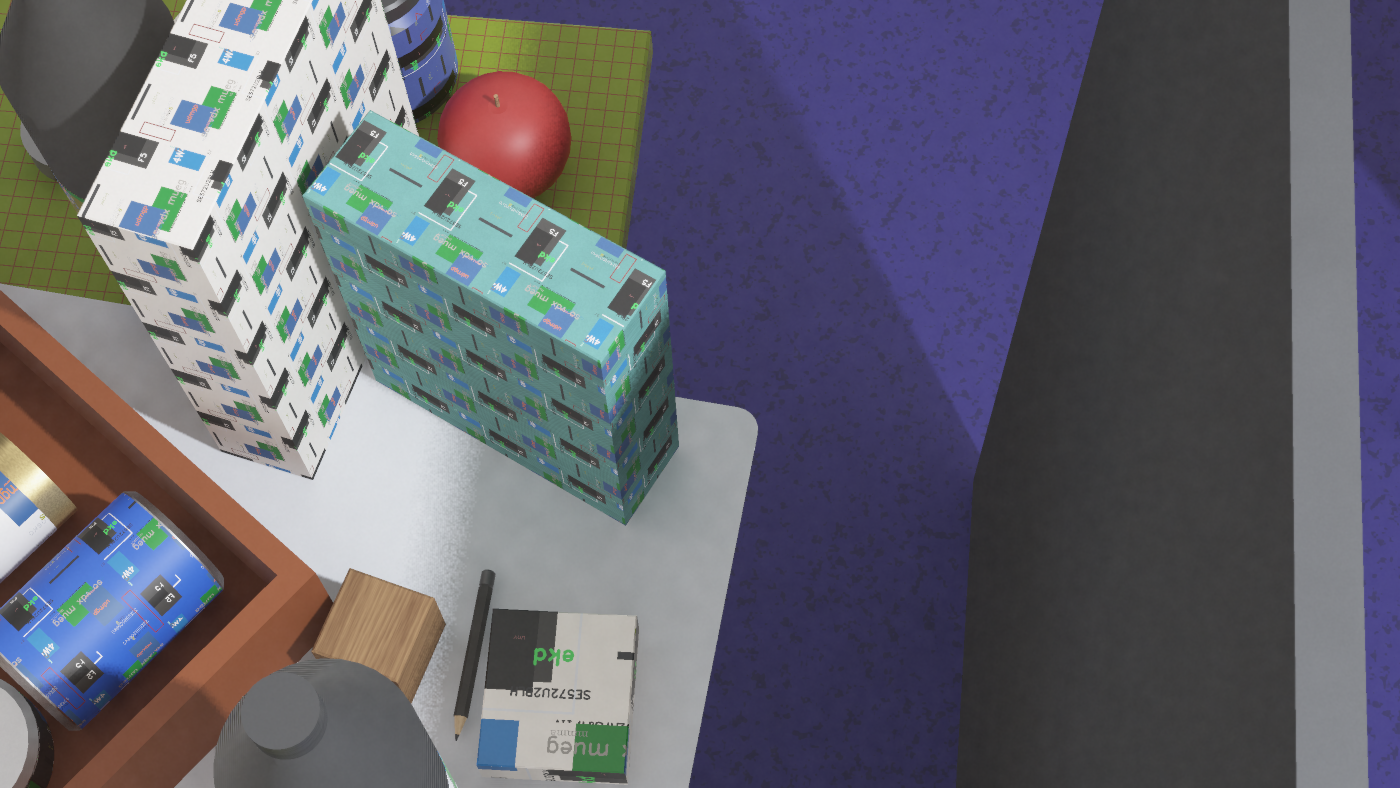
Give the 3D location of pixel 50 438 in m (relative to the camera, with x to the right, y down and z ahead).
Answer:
(-0.367, 0.025, 1.173)

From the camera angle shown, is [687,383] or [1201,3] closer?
[1201,3]

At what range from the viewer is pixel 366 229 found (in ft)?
3.217

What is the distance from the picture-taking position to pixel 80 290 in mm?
1216

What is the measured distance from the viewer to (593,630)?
1.096m

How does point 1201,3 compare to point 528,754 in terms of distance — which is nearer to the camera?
point 1201,3

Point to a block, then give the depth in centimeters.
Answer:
[382,629], 107.6 centimeters

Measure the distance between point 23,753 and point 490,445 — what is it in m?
0.294

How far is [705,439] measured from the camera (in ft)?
3.832

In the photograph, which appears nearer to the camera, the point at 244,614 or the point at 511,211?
the point at 511,211

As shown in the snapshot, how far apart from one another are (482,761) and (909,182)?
110.9cm

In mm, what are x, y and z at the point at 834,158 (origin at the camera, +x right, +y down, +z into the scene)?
(134, -234, 2067)

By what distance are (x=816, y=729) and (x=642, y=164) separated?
1.956 ft

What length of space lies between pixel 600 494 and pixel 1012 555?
0.455 metres

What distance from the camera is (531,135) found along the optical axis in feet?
3.862

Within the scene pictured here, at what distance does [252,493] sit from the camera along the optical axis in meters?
1.161

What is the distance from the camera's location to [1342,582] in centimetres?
60.8

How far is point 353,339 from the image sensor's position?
1.160 m
